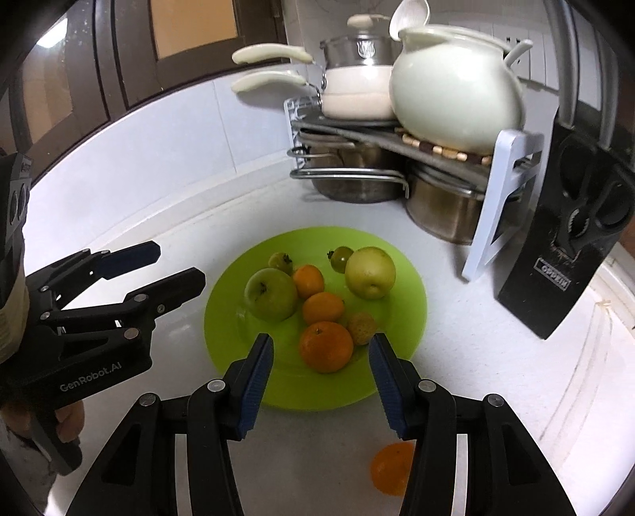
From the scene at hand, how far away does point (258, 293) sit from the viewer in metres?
0.208

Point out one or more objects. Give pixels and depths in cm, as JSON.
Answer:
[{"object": "green apple", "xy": [271, 294], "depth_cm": 20.7}, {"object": "lime green plate", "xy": [401, 330], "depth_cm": 20.1}, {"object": "yellow-green apple", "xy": [370, 272], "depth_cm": 21.4}]

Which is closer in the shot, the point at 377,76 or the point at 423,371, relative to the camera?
the point at 423,371

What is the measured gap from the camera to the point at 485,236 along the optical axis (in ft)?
0.601

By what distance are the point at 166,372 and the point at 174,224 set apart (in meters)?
0.317

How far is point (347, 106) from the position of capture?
287 millimetres

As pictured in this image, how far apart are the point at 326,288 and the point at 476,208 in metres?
0.205

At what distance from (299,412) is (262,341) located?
10.3 centimetres

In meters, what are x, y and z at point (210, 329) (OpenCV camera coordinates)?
(-0.108, 0.055, 0.218)

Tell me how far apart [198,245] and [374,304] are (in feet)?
0.945

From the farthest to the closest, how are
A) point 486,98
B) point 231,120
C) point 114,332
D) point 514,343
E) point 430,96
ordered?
point 231,120 > point 514,343 > point 430,96 > point 486,98 > point 114,332

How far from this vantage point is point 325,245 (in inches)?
11.73

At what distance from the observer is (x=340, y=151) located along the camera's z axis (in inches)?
12.58

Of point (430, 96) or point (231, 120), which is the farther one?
point (231, 120)

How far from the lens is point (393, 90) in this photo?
197mm

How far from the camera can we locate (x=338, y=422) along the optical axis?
0.541 ft

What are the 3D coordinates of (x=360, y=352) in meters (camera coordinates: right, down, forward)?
(0.033, 0.067, 0.197)

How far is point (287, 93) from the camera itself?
0.383 metres
